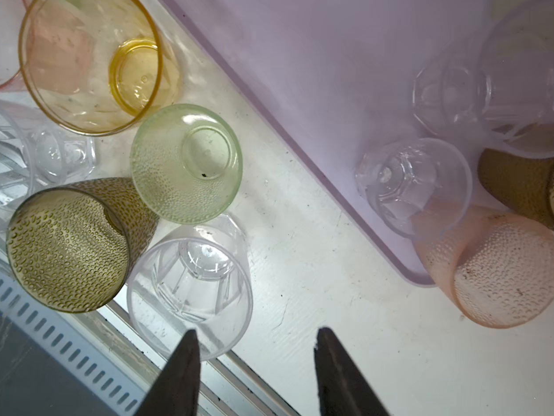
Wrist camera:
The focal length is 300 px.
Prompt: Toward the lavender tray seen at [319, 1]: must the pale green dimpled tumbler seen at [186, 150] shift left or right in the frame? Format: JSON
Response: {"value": "right"}

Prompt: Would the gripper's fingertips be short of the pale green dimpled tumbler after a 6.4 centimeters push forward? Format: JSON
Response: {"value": true}

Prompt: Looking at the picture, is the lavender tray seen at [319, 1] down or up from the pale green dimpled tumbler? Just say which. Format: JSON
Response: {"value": "up"}

